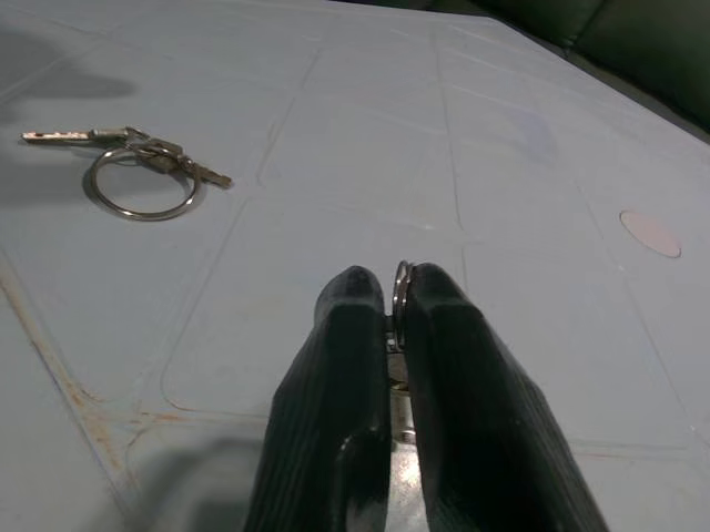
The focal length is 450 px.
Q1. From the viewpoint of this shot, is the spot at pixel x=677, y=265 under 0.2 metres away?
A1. No.

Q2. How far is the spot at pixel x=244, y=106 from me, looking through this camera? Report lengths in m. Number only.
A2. 0.242

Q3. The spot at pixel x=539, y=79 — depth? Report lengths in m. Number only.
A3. 0.532

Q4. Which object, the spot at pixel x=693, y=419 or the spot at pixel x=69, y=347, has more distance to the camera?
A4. spot at pixel x=693, y=419

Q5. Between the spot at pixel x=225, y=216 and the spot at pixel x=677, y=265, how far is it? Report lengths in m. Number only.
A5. 0.298

